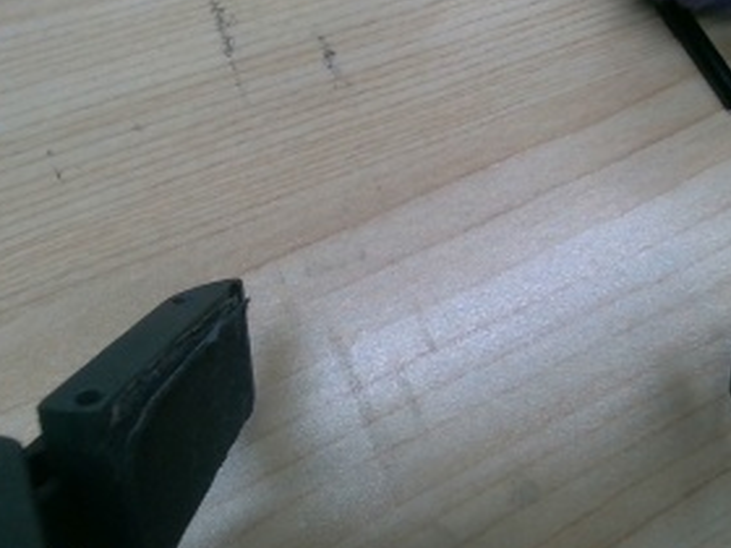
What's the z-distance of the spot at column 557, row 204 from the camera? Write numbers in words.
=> twelve centimetres
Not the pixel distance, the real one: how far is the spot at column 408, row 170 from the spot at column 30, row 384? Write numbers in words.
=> nine centimetres
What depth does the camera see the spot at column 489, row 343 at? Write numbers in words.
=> eleven centimetres
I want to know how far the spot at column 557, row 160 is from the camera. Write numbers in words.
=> twelve centimetres
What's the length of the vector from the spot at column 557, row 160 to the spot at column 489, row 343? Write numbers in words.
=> four centimetres
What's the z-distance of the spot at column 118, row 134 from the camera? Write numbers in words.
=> thirteen centimetres
